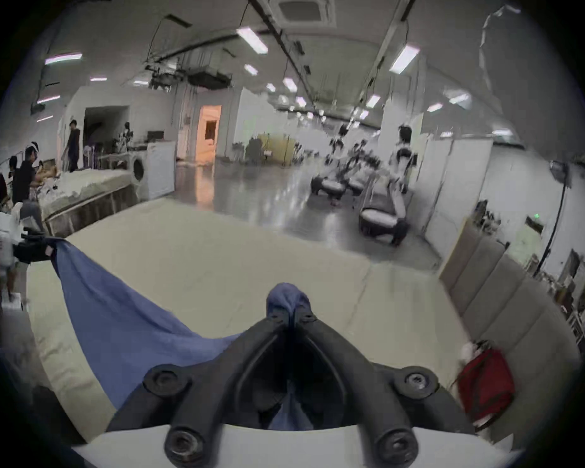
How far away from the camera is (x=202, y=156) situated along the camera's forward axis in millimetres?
6420

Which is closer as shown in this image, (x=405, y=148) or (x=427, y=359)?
(x=427, y=359)

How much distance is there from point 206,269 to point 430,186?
3578 mm

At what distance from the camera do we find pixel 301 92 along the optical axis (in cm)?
580.7

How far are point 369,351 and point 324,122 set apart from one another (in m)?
7.72

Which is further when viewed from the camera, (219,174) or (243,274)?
(219,174)

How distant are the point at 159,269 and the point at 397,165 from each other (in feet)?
7.79

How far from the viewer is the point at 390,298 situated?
0.61 meters

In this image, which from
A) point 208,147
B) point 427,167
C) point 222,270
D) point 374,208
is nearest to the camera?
point 222,270

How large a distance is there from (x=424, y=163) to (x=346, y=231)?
8.104 feet

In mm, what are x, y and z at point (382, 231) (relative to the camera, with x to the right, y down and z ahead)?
(1139, -26, 2100)

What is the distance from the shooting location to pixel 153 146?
1827 millimetres

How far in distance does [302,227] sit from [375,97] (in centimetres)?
611.6

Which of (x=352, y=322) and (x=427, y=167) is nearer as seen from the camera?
(x=352, y=322)

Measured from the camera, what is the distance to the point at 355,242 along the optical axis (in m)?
2.07

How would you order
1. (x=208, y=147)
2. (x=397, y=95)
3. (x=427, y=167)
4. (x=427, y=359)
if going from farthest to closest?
1. (x=208, y=147)
2. (x=397, y=95)
3. (x=427, y=167)
4. (x=427, y=359)

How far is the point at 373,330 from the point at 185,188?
3.52 meters

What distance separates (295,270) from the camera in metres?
0.70

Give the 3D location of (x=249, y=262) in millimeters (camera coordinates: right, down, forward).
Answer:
(-170, 111, 690)

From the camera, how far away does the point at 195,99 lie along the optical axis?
5354 mm

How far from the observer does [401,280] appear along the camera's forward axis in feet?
2.40

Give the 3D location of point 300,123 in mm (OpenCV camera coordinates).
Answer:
(314, -4529, 6424)

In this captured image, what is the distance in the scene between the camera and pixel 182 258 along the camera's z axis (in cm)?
61.4
